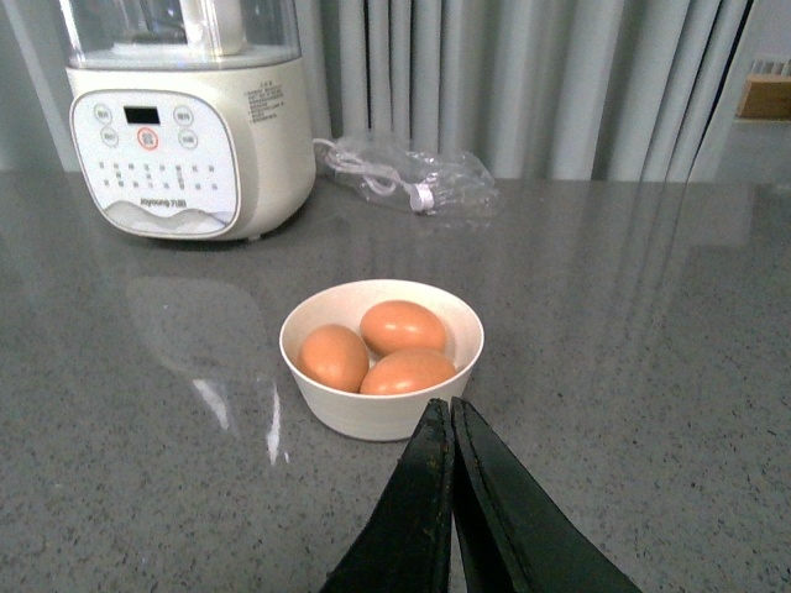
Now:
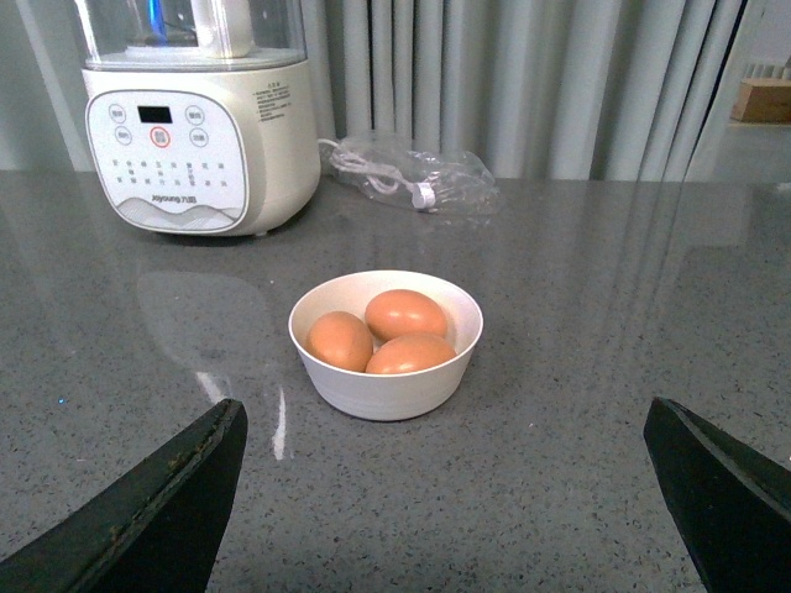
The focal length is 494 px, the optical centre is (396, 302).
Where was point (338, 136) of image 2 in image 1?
[334, 135]
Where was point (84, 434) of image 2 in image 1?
[64, 456]
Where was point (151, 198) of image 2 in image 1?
[139, 201]
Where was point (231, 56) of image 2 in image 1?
[221, 54]
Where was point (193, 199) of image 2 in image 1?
[183, 203]
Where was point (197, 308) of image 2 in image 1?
[186, 317]
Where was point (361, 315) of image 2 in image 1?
[356, 328]
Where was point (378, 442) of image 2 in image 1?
[374, 465]
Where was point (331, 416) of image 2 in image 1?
[325, 436]
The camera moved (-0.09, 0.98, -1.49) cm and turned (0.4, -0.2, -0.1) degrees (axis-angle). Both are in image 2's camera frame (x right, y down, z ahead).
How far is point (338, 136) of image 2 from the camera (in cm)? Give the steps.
In image 1: (334, 135)
Lens distortion: small
Corrected for the turn = (334, 135) rotated by (-0.4, 0.2, 0.1) degrees = (336, 139)
Disparity in y = 139 − 136 = 3 px, too small to triangulate
Depth ≈ 72.5 cm
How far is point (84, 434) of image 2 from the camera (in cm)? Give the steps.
In image 1: (64, 456)
Lens distortion: small
Corrected for the turn = (64, 456) rotated by (-0.4, 0.2, 0.1) degrees = (66, 459)
Disparity in y = 459 − 434 = 25 px
Pixels from centre = 459 − 302 = 157 px
Depth = (focal length × move down − pixels from centre × move ahead) ÷ disparity = (494 × 0.98 − 157 × (-1.49)) ÷ 25 = (484.12 − (-233.93)) ÷ 25 = 718.05 ÷ 25 = 28.7 cm
